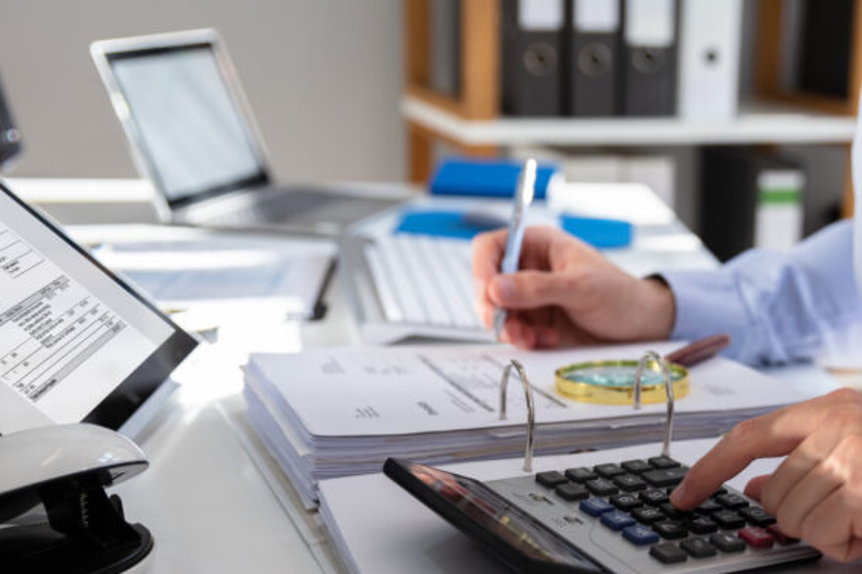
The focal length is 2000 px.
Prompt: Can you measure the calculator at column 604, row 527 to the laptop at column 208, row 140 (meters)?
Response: 0.85 m

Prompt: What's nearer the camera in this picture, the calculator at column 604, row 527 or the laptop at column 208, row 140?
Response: the calculator

